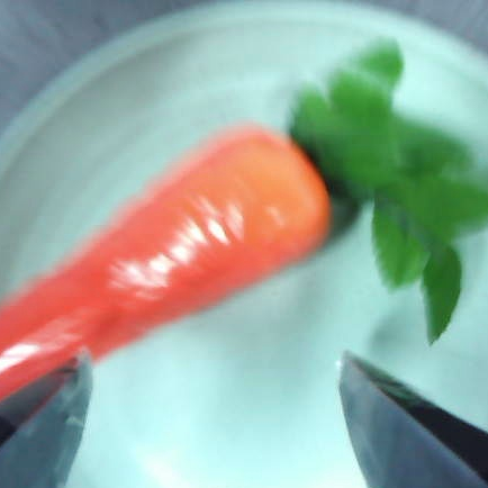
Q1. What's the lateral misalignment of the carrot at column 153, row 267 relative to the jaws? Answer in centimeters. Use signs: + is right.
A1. -1.8

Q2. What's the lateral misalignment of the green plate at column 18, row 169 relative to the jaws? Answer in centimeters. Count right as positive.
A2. -7.5

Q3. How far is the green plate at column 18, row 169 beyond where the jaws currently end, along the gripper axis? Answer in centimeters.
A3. 7.8

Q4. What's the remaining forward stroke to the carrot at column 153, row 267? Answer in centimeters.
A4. 1.6

